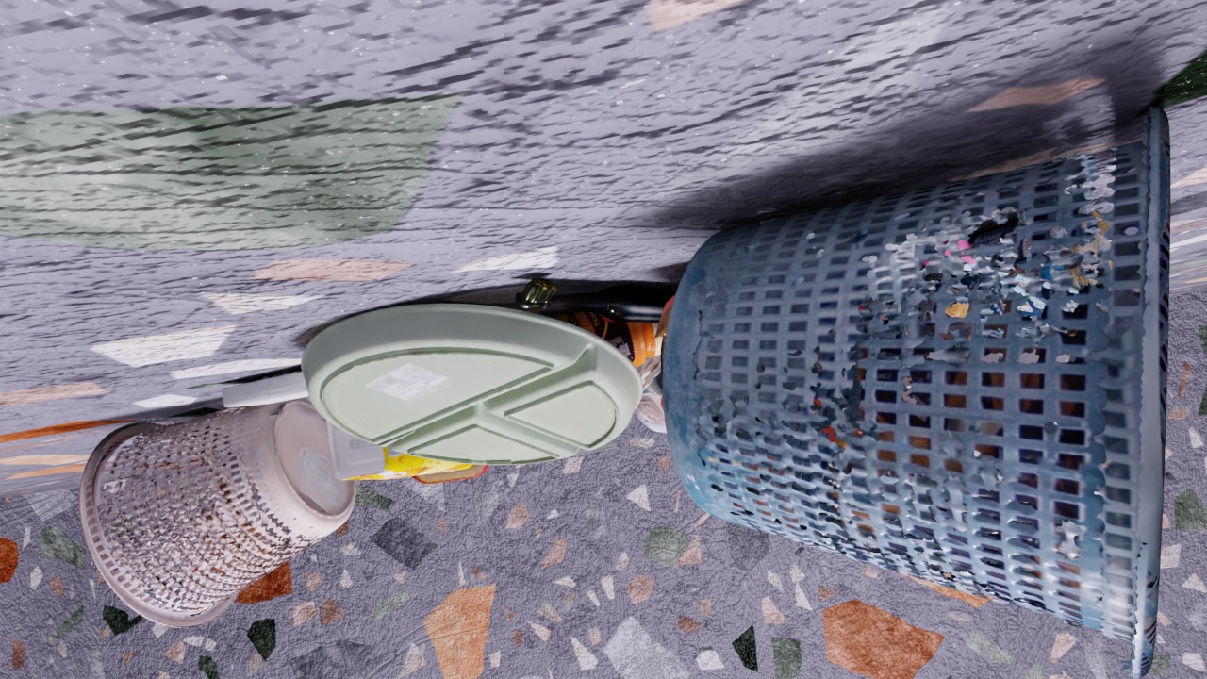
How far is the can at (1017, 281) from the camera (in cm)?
58.2
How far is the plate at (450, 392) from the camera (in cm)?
58.7
